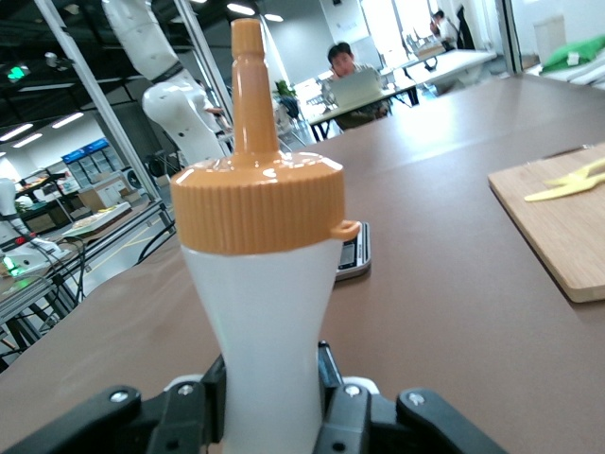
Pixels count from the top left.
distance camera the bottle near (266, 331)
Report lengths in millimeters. 102 millimeters.
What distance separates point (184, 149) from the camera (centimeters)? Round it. 105 centimeters.
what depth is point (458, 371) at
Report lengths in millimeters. 305 millimeters.
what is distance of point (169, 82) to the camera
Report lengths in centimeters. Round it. 97 centimeters.
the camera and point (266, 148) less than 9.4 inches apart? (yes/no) Yes.
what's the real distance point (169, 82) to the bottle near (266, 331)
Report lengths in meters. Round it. 1.02 meters.
